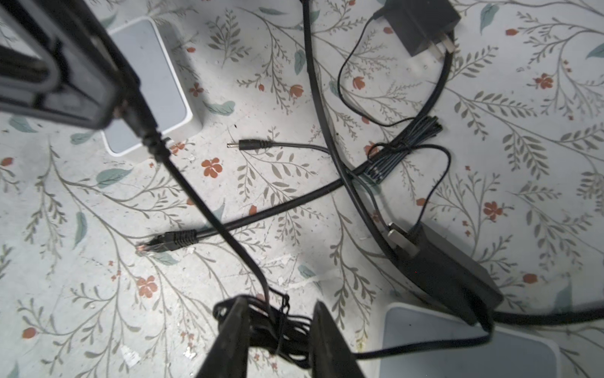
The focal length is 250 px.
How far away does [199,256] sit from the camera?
0.19m

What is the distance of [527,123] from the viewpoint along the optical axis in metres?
0.22

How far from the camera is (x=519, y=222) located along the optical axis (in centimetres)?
20.4

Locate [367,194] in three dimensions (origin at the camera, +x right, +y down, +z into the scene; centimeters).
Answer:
(4.9, 0.3, 20.4)

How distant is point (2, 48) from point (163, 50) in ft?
0.48

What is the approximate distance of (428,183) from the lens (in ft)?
0.68

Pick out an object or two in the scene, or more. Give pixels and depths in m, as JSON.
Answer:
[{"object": "black adapter", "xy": [448, 275], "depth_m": 0.162}]

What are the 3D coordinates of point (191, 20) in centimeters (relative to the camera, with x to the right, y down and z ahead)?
(-10.5, -14.9, 22.2)

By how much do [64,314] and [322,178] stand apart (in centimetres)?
21.7

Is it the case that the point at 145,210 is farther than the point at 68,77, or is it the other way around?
the point at 145,210

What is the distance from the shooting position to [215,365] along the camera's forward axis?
0.202 ft

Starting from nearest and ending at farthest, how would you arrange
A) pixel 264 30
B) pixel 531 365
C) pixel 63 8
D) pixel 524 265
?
pixel 63 8 → pixel 531 365 → pixel 524 265 → pixel 264 30

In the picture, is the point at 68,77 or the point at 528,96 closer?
the point at 68,77

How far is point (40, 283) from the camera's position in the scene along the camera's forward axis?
0.18 meters

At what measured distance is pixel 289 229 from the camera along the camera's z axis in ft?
0.65

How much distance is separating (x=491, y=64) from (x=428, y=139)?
87 millimetres

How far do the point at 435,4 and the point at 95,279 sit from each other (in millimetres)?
332

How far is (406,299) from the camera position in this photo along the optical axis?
19.3 centimetres
